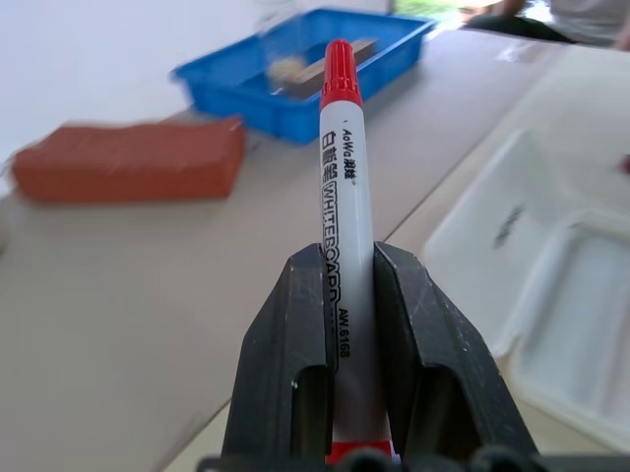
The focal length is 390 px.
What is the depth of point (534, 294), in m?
0.28
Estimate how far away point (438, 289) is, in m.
0.07
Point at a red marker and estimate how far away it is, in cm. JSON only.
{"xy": [359, 427], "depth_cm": 7.5}
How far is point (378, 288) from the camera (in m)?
0.08
